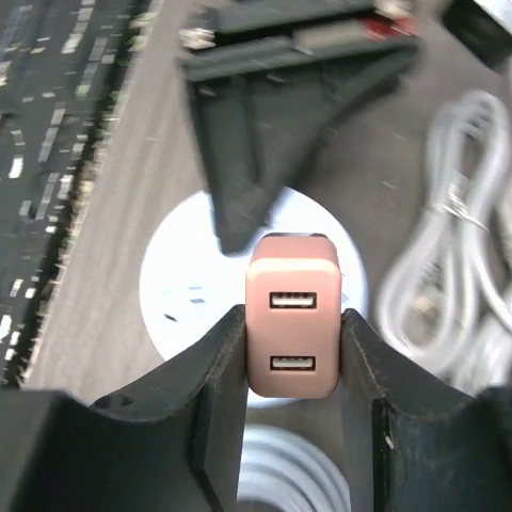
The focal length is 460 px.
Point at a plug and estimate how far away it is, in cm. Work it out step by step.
Location: (294, 320)
Edge pixels: (245, 316), (341, 316)
Size in pixels = 341 - 245 = 96 px
Physical size ~ 2.5 cm
Depth = focal length * physical size / size in pixels = 460 * 2.5 / 96 = 12.0 cm
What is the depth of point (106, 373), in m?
0.246
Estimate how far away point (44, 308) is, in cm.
25.0
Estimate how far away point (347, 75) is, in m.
0.194
